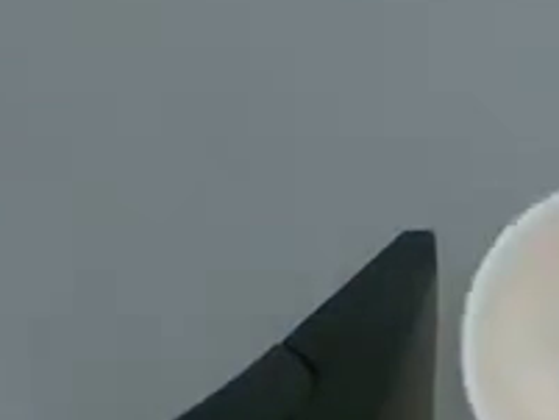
> Work out how far pixel (390, 260) is from the camera's viewpoint.
[A] 16 cm
[B] 10 cm
B
> What is the direct line distance between pixel (37, 193) and pixel (40, 351)?
[A] 11 cm
[B] 3 cm
[C] 2 cm
[D] 6 cm
D
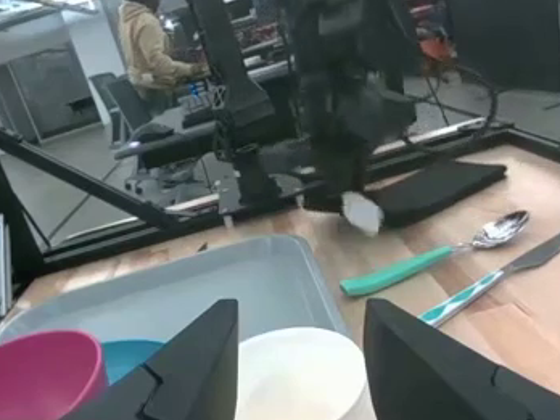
> Work out how far pixel (432, 391) is from the camera's viewpoint.
[A] 28 cm
[B] 7 cm
[C] 54 cm
[D] 14 cm
B
> What is the direct line distance between pixel (42, 210) and pixel (45, 84)?
[A] 1048 cm
[B] 1675 cm
[C] 411 cm
[D] 656 cm
C
